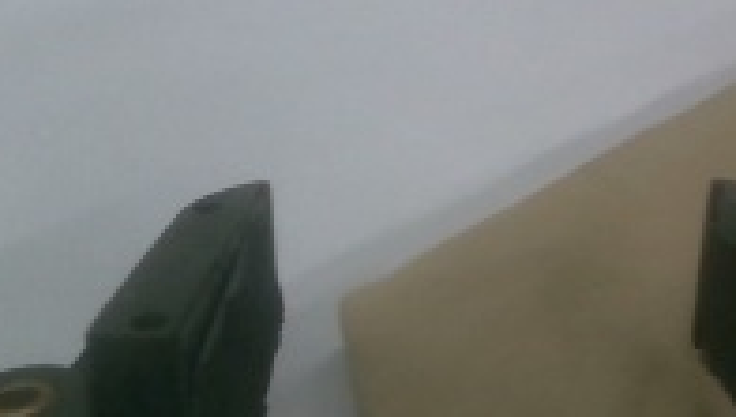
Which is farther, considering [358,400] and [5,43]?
[5,43]

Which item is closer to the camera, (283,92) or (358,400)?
(358,400)

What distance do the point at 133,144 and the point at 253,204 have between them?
5.5cm

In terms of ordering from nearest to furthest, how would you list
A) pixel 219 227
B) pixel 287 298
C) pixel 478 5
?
pixel 219 227, pixel 287 298, pixel 478 5

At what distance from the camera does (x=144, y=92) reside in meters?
0.146

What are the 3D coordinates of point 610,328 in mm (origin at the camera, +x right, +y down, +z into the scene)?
(35, 18, 118)

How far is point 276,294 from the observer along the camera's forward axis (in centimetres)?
9.9

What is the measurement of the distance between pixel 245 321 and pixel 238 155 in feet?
0.200

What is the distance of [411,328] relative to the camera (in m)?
0.113

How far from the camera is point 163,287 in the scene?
0.077 m

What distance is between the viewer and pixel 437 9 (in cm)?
16.9

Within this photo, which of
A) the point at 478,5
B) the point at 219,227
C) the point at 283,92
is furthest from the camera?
the point at 478,5

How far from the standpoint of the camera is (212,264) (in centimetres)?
8.1

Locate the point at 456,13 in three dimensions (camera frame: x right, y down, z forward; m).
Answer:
(0.019, -0.041, 0.170)

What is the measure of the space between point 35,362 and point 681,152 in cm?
12.1

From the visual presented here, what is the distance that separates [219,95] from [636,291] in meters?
0.080

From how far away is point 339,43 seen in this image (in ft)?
0.525

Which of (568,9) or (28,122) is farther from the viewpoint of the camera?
(568,9)

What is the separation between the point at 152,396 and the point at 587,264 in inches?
3.10

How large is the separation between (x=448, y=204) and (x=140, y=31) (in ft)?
0.215

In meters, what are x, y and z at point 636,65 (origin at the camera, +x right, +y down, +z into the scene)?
(0.058, -0.031, 0.172)

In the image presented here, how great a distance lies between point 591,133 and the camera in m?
0.159

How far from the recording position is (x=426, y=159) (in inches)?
5.89
